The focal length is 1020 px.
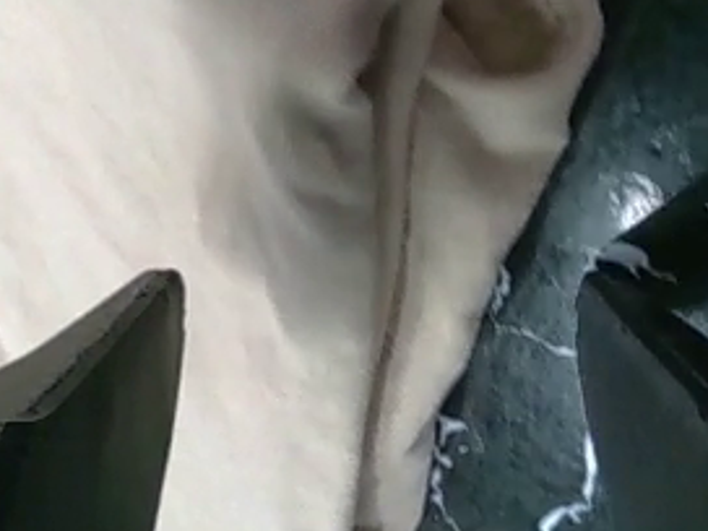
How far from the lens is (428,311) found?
0.154 m

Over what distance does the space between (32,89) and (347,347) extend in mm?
68

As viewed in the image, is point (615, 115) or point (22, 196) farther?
point (22, 196)

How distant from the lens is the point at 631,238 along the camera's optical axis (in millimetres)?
138

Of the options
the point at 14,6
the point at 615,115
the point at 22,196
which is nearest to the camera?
the point at 615,115

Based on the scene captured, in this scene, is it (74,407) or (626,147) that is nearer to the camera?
(74,407)

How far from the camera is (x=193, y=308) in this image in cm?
17.4

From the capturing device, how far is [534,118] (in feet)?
0.402

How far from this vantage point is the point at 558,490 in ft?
0.635

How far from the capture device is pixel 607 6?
0.116m

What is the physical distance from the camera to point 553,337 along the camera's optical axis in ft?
0.537

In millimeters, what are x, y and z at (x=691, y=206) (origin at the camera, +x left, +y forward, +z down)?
(-43, 128, -7)

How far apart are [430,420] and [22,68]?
0.094 meters

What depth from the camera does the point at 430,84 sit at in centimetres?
12.1

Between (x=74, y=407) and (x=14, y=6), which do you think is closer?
(x=74, y=407)

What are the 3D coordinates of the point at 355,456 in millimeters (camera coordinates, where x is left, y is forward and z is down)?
(0, 176, 32)

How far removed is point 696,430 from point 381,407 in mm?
85

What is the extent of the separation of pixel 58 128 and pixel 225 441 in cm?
6.8

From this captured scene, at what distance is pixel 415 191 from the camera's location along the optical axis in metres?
0.137

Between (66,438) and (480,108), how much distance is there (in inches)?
2.36

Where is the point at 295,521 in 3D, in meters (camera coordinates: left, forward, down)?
(0.011, 0.202, 0.049)

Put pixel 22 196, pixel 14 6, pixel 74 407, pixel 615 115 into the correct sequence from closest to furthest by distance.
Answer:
pixel 74 407 → pixel 615 115 → pixel 14 6 → pixel 22 196

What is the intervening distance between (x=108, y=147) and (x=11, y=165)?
0.129 feet
